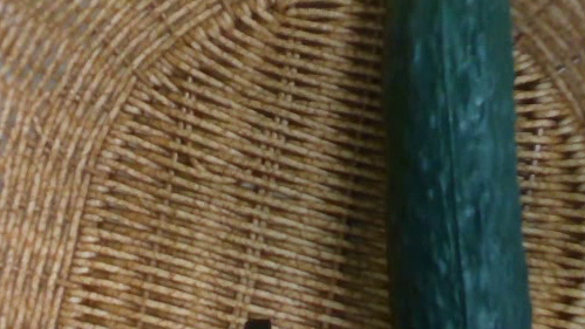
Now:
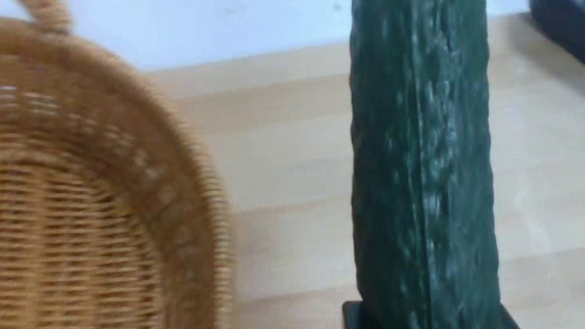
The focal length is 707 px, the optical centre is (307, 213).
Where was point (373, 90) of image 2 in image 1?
moved
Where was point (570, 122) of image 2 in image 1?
out of view
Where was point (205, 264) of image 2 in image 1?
out of view
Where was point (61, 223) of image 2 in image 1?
hidden
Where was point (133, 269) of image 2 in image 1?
[552, 203]
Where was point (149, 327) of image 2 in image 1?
[571, 297]
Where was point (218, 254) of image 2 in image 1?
out of view
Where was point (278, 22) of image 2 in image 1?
out of view
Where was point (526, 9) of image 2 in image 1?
out of view
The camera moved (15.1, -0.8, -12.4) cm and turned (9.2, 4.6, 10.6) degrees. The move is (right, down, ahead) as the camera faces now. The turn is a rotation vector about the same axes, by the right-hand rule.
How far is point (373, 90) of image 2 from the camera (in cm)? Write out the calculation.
In image 1: it moved, so can't triangulate
Depth: about 15.5 cm
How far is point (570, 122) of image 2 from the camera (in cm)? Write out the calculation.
In image 1: out of view, so can't triangulate
Depth: about 38.2 cm
